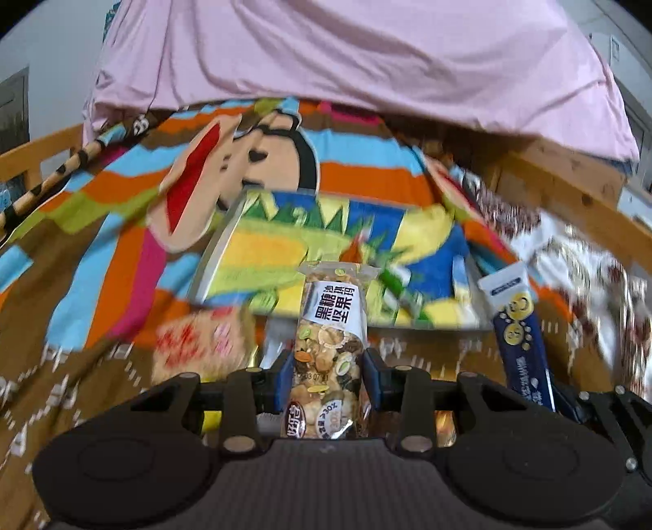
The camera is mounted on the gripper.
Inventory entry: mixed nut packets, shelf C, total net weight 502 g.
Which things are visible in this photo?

A black gripper, a packet of mixed nuts, a dark blue tube, a colourful tray, a reddish-and-beige packet, a patterned cloth and a pink sheet are visible.

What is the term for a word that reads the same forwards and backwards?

Such a word is called a palindrome.

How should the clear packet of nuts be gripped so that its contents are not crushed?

Gently, with light pressure

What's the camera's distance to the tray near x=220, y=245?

39.4 centimeters

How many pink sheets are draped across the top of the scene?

One

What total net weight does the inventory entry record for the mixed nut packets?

502 g

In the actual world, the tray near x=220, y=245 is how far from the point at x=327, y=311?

28.9 centimeters

